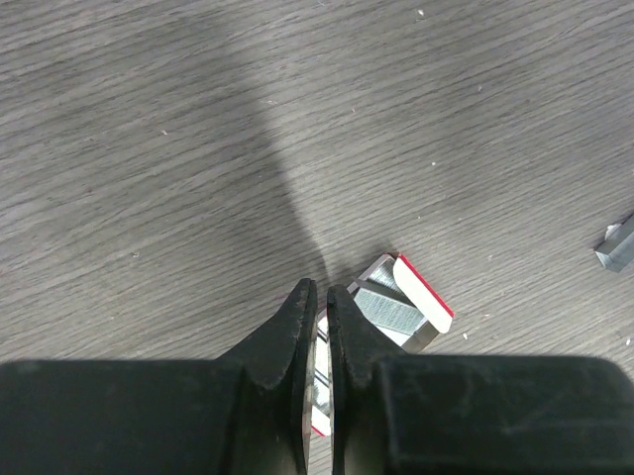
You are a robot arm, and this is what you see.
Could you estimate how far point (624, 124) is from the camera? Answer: roughly 17.7 centimeters
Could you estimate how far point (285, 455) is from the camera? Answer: roughly 6.4 centimeters
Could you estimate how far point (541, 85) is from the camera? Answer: roughly 16.4 centimeters
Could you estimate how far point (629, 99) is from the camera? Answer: roughly 17.4 centimeters
